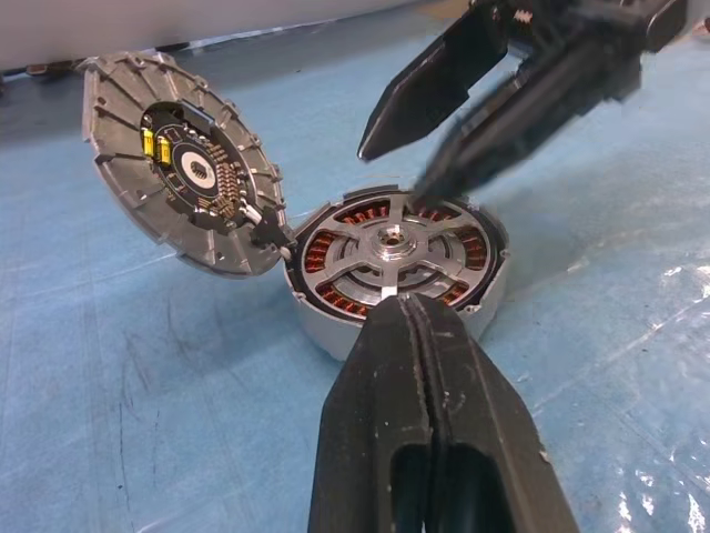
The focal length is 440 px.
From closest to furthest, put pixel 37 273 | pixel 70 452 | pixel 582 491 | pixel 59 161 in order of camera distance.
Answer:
pixel 582 491
pixel 70 452
pixel 37 273
pixel 59 161

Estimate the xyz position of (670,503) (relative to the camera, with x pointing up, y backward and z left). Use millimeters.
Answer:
(-70, -129, -92)

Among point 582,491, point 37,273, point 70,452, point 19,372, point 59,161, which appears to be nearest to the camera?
point 582,491

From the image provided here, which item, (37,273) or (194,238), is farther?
(37,273)

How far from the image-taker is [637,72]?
0.135 m

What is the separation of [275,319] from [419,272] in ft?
0.234

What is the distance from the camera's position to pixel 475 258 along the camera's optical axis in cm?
17.7

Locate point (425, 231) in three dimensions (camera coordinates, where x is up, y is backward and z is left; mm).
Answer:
(16, -191, -29)

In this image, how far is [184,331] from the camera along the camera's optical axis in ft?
0.665

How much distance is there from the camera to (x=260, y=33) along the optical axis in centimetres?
62.1

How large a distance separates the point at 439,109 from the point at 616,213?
126 millimetres

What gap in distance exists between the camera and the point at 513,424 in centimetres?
6.3

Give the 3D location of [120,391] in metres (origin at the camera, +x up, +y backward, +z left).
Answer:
(-0.052, -0.182, 0.100)

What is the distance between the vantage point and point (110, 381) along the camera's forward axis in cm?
18.6

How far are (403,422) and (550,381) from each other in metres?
0.123

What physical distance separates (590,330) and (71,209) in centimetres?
33.1

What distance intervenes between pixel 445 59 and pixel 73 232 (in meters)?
0.252

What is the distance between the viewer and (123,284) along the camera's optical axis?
0.234 m

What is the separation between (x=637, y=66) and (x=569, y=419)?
117 millimetres

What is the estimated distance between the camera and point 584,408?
15.4cm

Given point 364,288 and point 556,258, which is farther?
point 556,258

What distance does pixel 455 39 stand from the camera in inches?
6.88

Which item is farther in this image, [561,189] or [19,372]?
[561,189]
